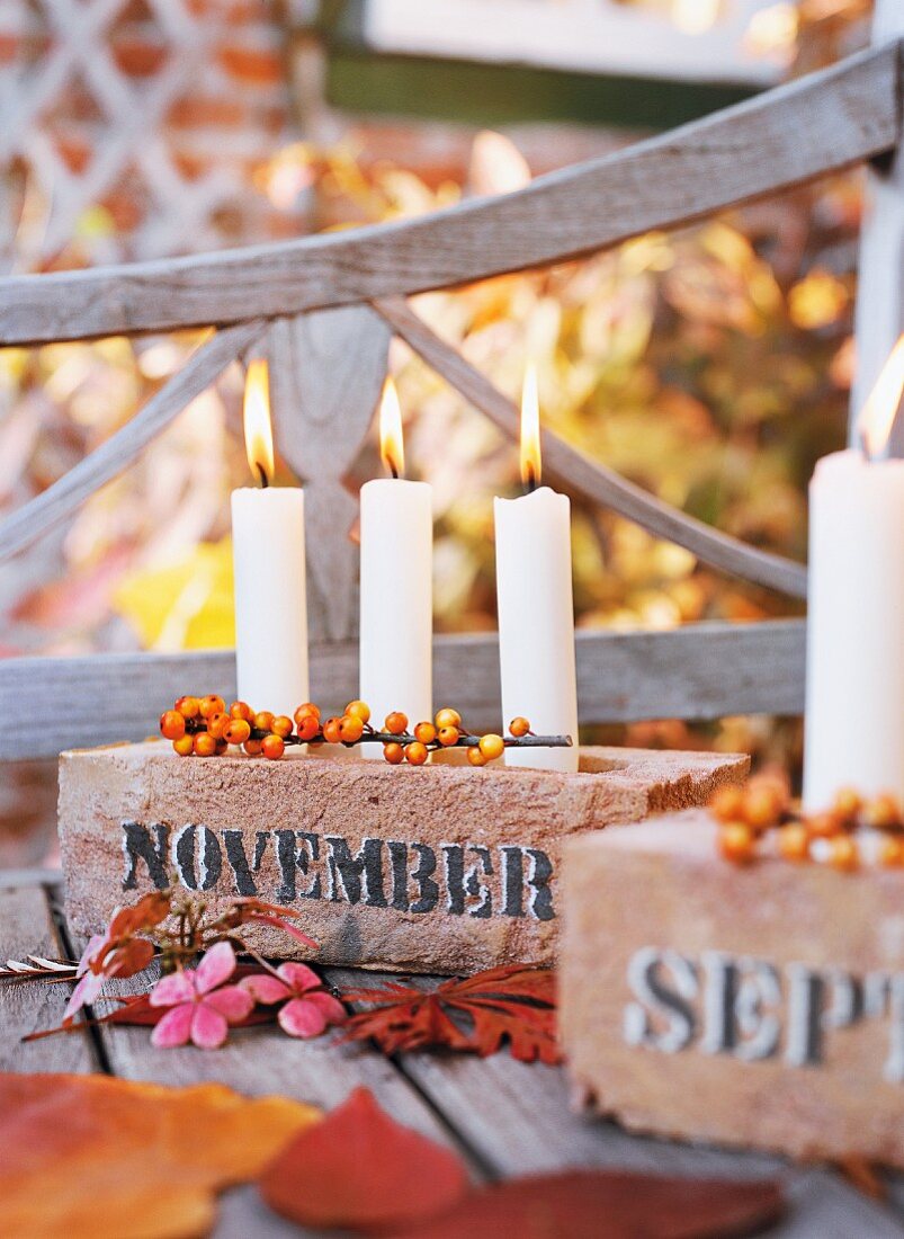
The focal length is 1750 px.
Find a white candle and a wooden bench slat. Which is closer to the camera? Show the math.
White candle: at (535, 605), depth ≈ 53.7 cm
Wooden bench slat: at (590, 469), depth ≈ 70.3 cm
Compare the depths: 53.7 < 70.3
Closer to the camera: white candle
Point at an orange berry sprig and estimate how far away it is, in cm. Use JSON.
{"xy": [338, 729], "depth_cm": 54.1}
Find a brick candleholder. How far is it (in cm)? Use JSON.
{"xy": [357, 840], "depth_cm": 53.5}
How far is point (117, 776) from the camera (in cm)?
55.6
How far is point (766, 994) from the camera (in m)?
0.43
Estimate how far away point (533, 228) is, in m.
0.68
